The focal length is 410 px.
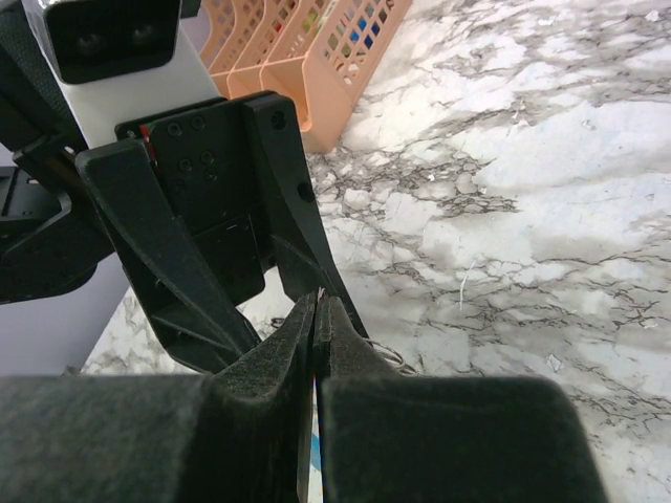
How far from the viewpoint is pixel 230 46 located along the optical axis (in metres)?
0.62

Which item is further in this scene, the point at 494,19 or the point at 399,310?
the point at 494,19

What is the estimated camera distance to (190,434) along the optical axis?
3.2cm

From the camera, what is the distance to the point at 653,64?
0.30 metres

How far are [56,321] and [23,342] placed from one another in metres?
0.05

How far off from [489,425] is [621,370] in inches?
10.07

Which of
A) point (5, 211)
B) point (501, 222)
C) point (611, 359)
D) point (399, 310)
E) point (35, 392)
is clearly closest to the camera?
point (35, 392)

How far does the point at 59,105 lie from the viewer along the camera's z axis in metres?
0.19

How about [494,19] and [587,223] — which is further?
[494,19]

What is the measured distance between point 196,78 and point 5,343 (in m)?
0.64

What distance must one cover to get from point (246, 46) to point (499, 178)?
0.41 m

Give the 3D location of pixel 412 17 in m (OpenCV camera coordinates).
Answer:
(0.094, -0.296, 0.512)

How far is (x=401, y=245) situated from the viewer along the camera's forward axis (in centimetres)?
36.6

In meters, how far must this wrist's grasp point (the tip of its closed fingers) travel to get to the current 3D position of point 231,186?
0.07

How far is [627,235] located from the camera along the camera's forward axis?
0.26 metres

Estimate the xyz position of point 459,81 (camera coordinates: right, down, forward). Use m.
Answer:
(0.123, -0.173, 0.413)

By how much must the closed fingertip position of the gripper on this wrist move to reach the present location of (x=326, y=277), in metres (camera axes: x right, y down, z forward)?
(0.002, -0.008, 0.030)

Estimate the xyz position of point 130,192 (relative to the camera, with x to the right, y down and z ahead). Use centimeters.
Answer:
(-7.3, -2.2, 14.5)

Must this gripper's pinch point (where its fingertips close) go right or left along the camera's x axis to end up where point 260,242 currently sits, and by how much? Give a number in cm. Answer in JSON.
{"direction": "left", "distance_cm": 3.3}

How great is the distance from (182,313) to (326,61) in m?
0.37

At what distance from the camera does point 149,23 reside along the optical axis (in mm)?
142

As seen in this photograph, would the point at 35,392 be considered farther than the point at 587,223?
No

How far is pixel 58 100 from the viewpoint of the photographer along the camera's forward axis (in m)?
0.19

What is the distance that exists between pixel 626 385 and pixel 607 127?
0.605 ft

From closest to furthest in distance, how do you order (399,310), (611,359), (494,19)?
(611,359) → (399,310) → (494,19)

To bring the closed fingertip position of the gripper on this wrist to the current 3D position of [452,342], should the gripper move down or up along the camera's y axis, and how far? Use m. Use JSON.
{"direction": "down", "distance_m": 0.046}

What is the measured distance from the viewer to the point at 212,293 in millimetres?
156
